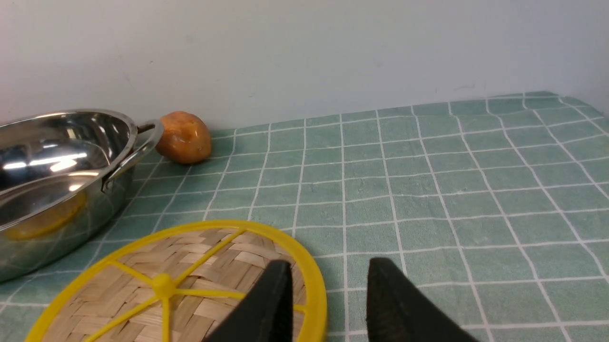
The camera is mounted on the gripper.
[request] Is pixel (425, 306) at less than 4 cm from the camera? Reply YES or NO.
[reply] NO.
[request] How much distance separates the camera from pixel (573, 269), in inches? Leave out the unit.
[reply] 13.0
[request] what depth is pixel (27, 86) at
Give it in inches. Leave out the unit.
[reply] 22.9
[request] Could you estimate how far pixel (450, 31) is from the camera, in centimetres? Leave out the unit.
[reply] 53.7
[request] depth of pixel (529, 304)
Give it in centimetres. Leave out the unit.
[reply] 30.8
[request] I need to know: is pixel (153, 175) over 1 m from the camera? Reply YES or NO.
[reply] NO.
